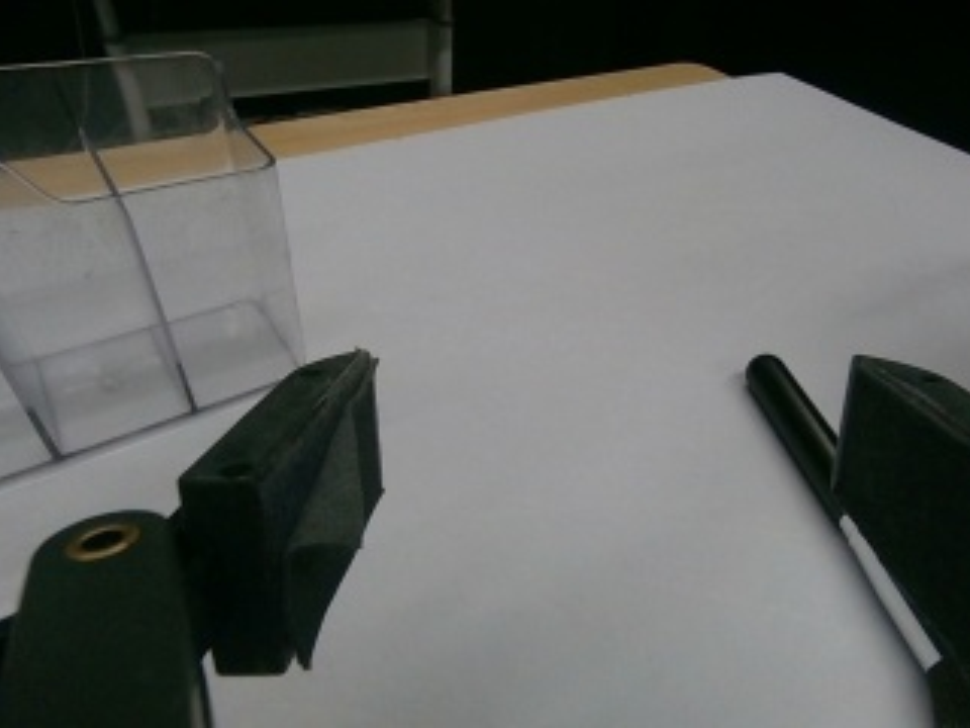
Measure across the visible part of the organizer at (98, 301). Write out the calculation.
Physical size ≈ 11.7 cm
Edges: (73, 65), (102, 440)
Size in pixels = √((102 − 73)² + (440 − 65)²) = 376 px
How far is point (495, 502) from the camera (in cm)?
21.7
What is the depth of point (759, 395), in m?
0.259
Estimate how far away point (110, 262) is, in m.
0.181
